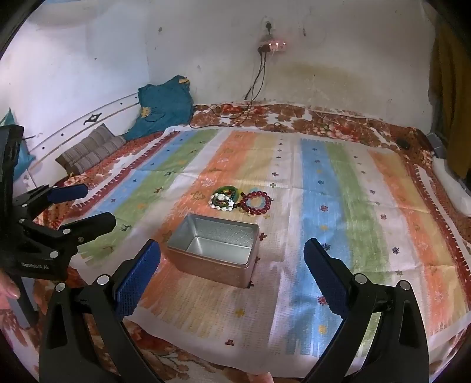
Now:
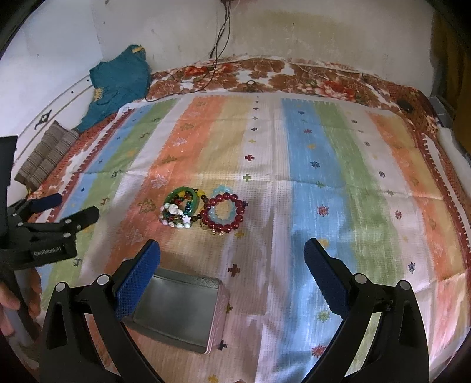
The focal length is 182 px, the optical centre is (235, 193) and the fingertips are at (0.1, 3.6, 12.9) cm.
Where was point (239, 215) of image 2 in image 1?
[267, 205]
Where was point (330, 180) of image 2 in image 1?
[331, 191]
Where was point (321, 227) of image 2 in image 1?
[322, 218]
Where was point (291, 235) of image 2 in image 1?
[302, 220]
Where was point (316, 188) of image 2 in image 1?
[320, 195]
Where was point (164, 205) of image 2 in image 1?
[214, 194]
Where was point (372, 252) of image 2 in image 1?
[361, 237]
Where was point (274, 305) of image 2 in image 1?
[289, 257]
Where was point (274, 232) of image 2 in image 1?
[290, 217]
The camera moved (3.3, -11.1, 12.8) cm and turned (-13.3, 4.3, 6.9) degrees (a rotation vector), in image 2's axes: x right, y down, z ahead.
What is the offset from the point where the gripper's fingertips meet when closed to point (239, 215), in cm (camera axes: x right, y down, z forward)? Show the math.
In image 1: (267, 205)
Lens distortion: small
Without the rotation = (267, 205) rotated by (13.3, -4.3, -6.9) degrees = (252, 159)
Parallax in y = 159 - 215 = -56 px
Pixels from centre = 159 - 193 = -34 px
Depth = (focal length * move down - pixels from centre * move ahead) / parallax = (182 * (-11.1) - (-34) * 12.8) / (-56) = (-2020.2 - (-435.2)) / (-56) = -1585 / (-56) = 28.3 cm
Right of the camera = (x - centre x) * depth / focal length = (239 - 235) * 28.3 / 182 = 0.6 cm
Down from the camera = (y - centre y) * depth / focal length = (215 - 193) * 28.3 / 182 = 3.4 cm
From the fingertips = (right, down, depth) - fingertips = (0.6, 3.4, 28.3) - (0.1, 3.6, 12.9) = (0.5, -0.2, 15.4) cm
Would the fingertips close on that exact spot? no
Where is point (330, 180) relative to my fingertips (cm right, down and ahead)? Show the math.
In image 1: (331, 191)
Lens distortion: large, but it has little effect on this depth
Without the rotation = (331, 191) rotated by (13.3, -4.3, -6.9) degrees = (314, 138)
Parallax in y = 138 - 180 = -42 px
Pixels from centre = 138 - 193 = -55 px
Depth = (focal length * move down - pixels from centre * move ahead) / parallax = (182 * (-11.1) - (-55) * 12.8) / (-42) = (-2020.2 - (-704)) / (-42) = -1316.2 / (-42) = 31.3 cm
Right of the camera ~ 18.2 cm
Down from the camera ~ -2.6 cm
From the fingertips = (right, down, depth) - fingertips = (18.2, -2.6, 31.3) - (0.1, 3.6, 12.9) = (18.1, -6.2, 18.4) cm
Would the fingertips close on that exact spot? no
